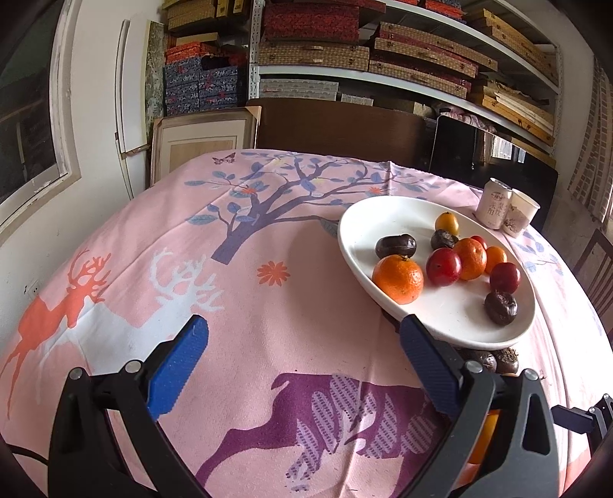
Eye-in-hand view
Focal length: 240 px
What's the distance from my viewpoint to the white oval plate seen at (368, 215) in cm?
roughly 29.0 centimeters
Which is at less depth: the spot at (408, 72) or the spot at (425, 397)?
the spot at (425, 397)
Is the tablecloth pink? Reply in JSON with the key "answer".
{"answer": "yes"}
Would you say the drink can seen at (496, 203) lies more than 50 centimeters from where the camera is? Reply YES or NO.
NO
Distance of the spot at (209, 86) from the lens in cm?
roughly 100.7 centimeters
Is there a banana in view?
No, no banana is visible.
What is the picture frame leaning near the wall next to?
A large brown panel
